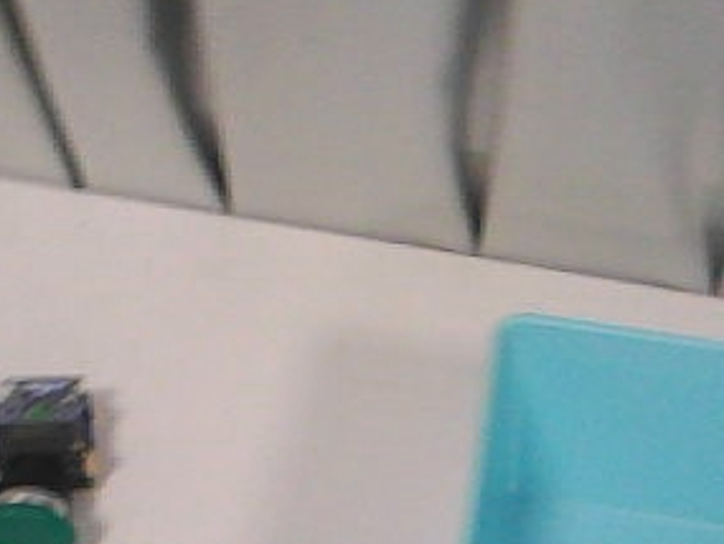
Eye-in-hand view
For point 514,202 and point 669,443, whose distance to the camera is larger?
Point 514,202 is further.
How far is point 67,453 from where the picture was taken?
50.6 cm from the camera.
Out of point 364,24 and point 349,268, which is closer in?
Point 364,24 is in front.
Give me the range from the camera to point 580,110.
Looks like 52.5 cm.
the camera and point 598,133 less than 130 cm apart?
Yes
